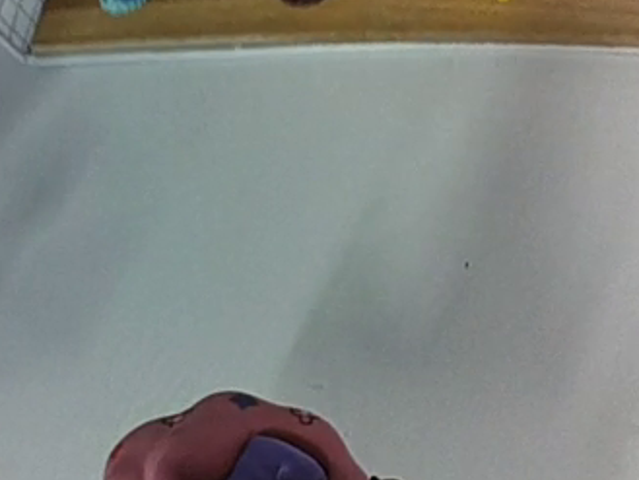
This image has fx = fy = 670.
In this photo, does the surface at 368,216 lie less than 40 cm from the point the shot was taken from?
yes

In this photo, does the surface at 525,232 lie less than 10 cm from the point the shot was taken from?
no

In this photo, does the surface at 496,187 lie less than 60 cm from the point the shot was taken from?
yes

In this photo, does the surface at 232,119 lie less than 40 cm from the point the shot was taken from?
yes

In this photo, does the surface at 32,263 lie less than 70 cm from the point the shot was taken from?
yes

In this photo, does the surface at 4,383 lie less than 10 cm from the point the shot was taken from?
no

